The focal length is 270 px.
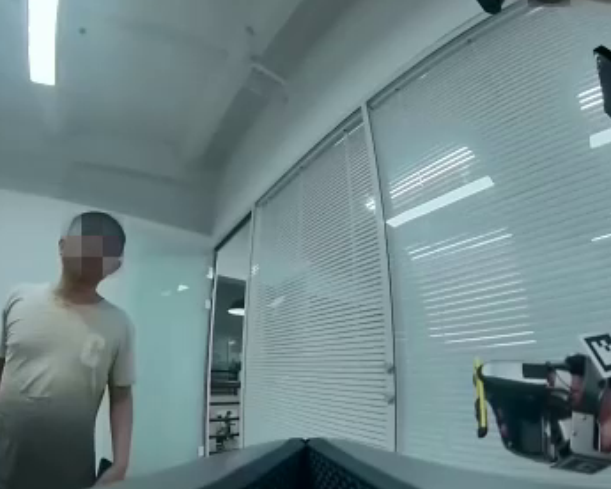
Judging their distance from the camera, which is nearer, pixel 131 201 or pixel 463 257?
pixel 463 257

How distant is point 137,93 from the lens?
2147mm

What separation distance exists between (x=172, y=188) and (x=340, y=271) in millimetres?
2441

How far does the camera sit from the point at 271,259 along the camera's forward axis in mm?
1658

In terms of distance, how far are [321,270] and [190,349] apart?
66.33 inches

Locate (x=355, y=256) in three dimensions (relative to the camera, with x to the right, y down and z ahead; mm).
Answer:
(207, 45, 1111)

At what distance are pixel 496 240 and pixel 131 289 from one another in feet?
8.236

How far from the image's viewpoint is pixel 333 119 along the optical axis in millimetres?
1434

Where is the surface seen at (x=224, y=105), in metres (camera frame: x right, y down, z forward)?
(-0.711, -1.273, 2.292)

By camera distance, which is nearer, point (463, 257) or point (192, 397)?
point (463, 257)

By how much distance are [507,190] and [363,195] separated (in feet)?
1.899

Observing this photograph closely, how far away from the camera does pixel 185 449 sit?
179.3cm

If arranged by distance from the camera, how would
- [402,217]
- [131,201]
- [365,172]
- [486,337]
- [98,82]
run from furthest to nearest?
[131,201], [98,82], [365,172], [402,217], [486,337]

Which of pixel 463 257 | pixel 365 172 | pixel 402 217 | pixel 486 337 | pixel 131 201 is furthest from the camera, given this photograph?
pixel 131 201

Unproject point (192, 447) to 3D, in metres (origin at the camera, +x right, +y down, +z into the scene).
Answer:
(-1.023, 1.786, 1.837)

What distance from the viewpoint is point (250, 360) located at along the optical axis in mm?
1548

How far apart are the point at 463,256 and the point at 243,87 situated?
2352 mm

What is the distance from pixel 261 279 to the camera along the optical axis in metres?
1.708

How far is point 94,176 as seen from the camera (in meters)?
2.325

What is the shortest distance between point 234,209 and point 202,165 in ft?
3.825

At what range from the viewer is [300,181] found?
5.394 feet

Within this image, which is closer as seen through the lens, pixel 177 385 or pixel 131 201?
pixel 177 385

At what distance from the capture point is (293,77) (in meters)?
2.136
